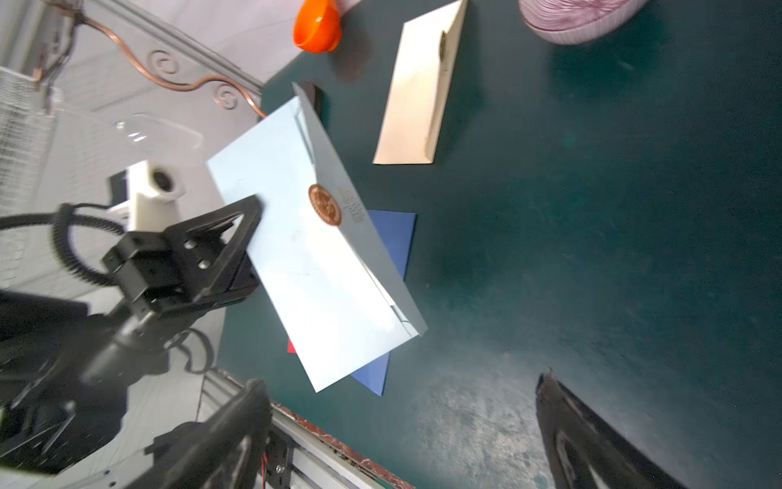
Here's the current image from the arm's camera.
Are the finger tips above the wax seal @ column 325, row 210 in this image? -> No.
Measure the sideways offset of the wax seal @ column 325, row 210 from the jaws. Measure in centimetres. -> Taken left-right from the claw, the wax seal @ column 325, row 210 is located 5 centimetres to the left.
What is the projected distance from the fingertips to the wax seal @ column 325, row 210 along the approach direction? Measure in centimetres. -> Measured along the approach axis, the fingertips are short of the wax seal @ column 325, row 210 by 12 centimetres.
